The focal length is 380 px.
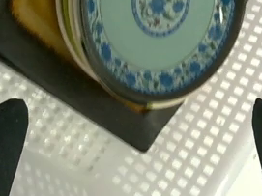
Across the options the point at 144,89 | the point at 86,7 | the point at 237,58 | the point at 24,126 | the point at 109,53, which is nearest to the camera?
the point at 24,126

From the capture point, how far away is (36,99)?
1.018 ft

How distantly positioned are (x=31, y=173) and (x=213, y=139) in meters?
0.151

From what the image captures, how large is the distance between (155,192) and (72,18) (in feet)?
0.567

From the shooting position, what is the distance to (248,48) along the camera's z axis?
1.131 feet

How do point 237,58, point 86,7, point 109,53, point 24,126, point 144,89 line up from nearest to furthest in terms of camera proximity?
point 24,126, point 86,7, point 109,53, point 144,89, point 237,58

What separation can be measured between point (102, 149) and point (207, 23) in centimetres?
15.1

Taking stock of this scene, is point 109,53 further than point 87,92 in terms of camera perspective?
No

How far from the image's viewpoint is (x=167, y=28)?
0.280 metres

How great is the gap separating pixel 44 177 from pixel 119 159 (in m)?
0.075

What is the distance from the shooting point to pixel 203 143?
329 mm

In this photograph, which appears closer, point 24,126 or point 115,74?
point 24,126

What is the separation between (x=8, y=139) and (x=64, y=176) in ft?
0.669

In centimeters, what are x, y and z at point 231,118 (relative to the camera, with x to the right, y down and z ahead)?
(8.7, 1.7, 32.5)

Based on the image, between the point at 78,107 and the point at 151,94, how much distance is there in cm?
5.5

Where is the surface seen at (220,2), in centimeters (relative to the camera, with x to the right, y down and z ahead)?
(7.3, -7.7, 29.7)

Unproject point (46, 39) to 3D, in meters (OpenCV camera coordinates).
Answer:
(-0.059, -0.040, 0.264)

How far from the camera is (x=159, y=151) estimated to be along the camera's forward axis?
0.345 metres

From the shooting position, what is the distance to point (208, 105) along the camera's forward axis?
0.340m

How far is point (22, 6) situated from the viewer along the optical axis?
248 mm

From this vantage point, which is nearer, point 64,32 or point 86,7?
point 86,7

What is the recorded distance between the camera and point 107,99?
11.89 inches

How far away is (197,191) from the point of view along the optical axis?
1.032ft
